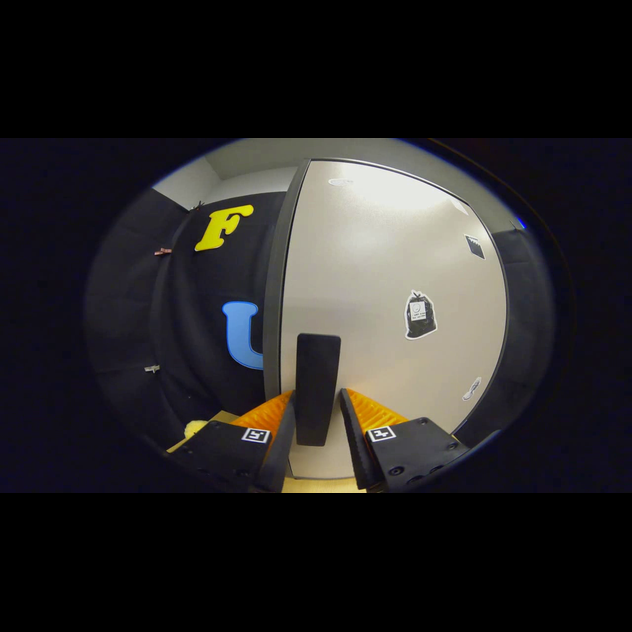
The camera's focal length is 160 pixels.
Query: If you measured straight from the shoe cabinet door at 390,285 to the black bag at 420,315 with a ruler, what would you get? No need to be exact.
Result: 4 centimeters
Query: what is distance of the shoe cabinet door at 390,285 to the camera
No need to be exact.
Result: 13 centimeters
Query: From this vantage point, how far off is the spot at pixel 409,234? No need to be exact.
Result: 13 centimeters
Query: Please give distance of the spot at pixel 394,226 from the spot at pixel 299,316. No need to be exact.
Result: 15 centimeters
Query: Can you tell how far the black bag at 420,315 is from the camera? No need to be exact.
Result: 14 centimeters
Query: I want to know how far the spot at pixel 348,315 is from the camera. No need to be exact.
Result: 14 centimeters
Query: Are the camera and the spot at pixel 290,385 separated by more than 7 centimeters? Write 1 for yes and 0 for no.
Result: 1
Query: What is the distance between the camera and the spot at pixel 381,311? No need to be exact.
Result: 14 centimeters
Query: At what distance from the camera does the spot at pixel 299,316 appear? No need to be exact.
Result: 14 centimeters
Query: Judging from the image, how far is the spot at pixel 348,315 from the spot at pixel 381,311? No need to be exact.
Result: 3 centimeters
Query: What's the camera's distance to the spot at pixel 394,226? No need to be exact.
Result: 13 centimeters
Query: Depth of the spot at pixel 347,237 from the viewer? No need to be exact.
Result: 13 centimeters
